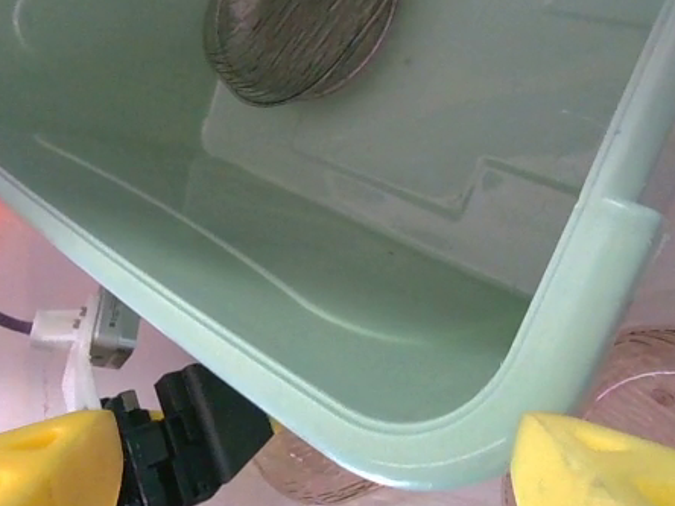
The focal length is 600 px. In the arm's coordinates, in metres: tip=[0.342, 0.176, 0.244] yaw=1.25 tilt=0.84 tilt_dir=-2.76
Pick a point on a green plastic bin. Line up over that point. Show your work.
Green plastic bin: at (405, 257)
Going straight down, the gripper lands at: (429, 409)
Offset right in the image ~ -0.090 m
Offset up in the image ~ 0.050 m
Image right, in the arm's axes = (cos(yaw), sin(yaw)) = (cos(1.25), sin(1.25)) = (0.315, 0.949)
Image up, in the arm's axes = (-sin(yaw), cos(yaw)) = (-0.949, 0.315)
Move = offset right * image right + offset up * image up = -0.090 * (0.315, 0.949) + 0.050 * (-0.949, 0.315) = (-0.076, -0.070) m
New position = tip + move = (0.342, 0.176) + (-0.076, -0.070) = (0.266, 0.106) m
Length of the move = sqrt((-0.076)**2 + (-0.070)**2) = 0.103 m
Lined up already (within 0.02 m)? 0.103 >= 0.02, so no
